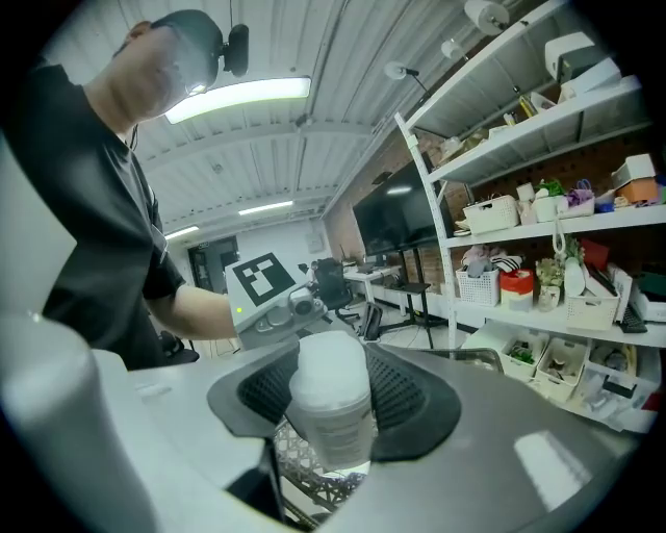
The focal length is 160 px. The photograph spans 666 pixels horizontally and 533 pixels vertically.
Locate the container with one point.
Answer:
(331, 401)

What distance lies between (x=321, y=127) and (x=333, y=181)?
6.244ft

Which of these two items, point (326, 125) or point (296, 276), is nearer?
point (296, 276)

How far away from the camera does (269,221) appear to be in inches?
175.82

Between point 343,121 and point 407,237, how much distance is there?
1.829 m

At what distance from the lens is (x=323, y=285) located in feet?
8.515

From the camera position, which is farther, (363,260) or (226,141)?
(363,260)

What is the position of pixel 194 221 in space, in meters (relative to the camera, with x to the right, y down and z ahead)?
(-3.202, -1.048, 2.873)

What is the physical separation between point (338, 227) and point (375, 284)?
6.418ft

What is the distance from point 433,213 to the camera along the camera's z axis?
34.17 inches

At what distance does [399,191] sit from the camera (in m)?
1.268

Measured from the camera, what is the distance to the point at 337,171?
10.084 ft

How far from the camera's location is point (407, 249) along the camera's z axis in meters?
1.424

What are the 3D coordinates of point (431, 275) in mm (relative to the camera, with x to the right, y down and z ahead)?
(1210, 111, 1724)

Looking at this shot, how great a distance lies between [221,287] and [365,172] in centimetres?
519.1

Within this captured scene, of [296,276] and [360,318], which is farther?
[360,318]

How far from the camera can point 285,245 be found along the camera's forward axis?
4826 mm

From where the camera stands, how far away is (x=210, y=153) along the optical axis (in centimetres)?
152.2
